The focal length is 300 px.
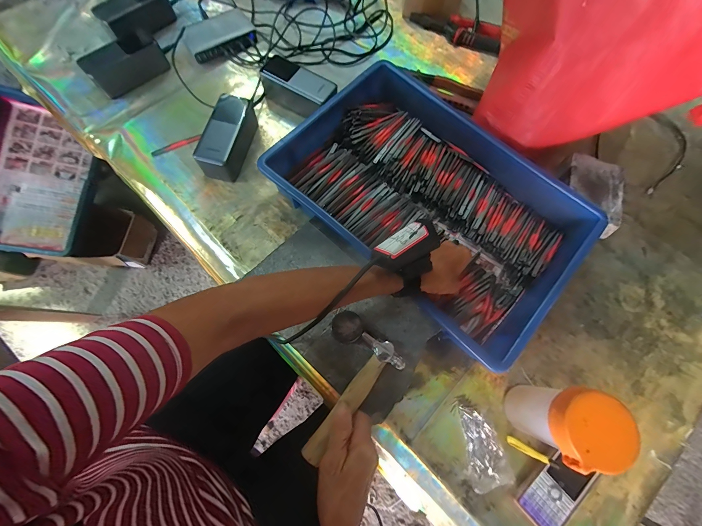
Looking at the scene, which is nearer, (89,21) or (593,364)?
(593,364)

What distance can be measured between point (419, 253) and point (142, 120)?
0.543 m

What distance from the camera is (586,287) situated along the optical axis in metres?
0.462

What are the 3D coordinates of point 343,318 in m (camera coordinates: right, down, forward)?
(-0.009, 0.067, 0.358)

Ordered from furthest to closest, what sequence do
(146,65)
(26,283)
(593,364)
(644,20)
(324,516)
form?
(26,283) > (146,65) > (593,364) > (644,20) > (324,516)

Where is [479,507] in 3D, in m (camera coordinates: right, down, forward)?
(0.160, 0.304, 0.369)

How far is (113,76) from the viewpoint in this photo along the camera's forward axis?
19.92 inches

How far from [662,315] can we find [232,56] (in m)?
0.856

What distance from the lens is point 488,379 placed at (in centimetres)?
41.6

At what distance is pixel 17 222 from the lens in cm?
79.5

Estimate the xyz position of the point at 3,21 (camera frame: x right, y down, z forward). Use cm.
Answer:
(-64.4, -44.7, 54.9)

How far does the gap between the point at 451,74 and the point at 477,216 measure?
1.034 feet

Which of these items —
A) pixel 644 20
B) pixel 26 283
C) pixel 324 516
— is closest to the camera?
pixel 324 516

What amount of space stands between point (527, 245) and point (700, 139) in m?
0.434

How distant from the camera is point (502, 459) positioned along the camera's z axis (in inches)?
15.14

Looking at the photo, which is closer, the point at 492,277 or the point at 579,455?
the point at 579,455

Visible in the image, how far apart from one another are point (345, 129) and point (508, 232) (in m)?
0.305

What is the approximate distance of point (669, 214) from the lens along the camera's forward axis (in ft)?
1.647

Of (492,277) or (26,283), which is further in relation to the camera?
(26,283)

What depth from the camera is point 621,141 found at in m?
0.535

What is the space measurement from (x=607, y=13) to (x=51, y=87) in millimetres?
820

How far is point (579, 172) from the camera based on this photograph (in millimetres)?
473

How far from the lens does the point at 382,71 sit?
48.3 centimetres
